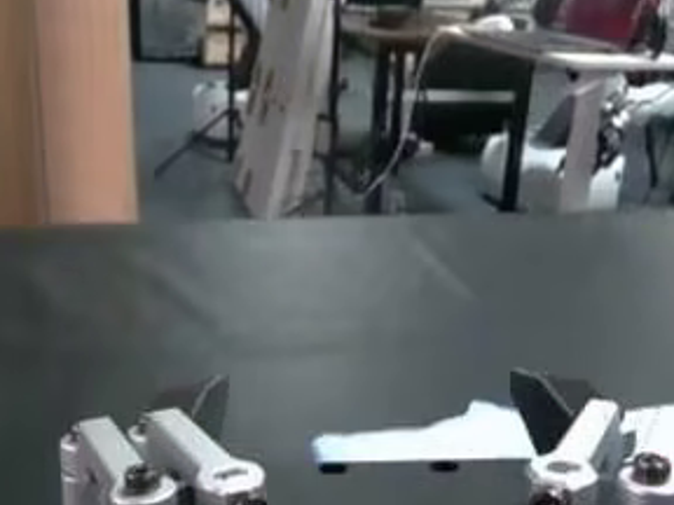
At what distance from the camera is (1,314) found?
0.447 metres

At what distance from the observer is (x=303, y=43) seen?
7.897 feet

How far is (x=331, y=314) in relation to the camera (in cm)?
47.2

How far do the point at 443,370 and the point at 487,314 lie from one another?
0.256 ft

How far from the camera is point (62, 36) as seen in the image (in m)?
1.586

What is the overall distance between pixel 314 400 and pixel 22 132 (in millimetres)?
1644

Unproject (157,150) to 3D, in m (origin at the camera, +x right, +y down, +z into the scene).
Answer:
(-0.854, -0.489, 3.659)

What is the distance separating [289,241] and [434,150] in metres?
3.463

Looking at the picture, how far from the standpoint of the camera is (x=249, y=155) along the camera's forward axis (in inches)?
118.12

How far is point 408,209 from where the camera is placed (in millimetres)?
3074

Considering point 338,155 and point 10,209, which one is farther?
point 338,155

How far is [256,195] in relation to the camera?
286.4 cm

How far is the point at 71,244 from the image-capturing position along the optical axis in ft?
1.778

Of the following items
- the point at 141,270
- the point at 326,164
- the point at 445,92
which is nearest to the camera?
the point at 141,270

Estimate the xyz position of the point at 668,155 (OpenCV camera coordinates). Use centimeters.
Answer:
(158.1, -46.5, 362.4)

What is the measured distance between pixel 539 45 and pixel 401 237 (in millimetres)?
1330

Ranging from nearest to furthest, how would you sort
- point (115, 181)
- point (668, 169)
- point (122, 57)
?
point (122, 57) < point (115, 181) < point (668, 169)

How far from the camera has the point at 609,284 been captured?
53.5 centimetres

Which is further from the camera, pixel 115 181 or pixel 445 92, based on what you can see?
pixel 445 92

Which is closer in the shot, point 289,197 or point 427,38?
point 427,38

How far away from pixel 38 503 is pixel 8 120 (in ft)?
5.436

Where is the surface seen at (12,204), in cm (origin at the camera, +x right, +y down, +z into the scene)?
(-78.5, -11.8, 186.1)

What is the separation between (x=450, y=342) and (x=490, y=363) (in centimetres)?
2.9
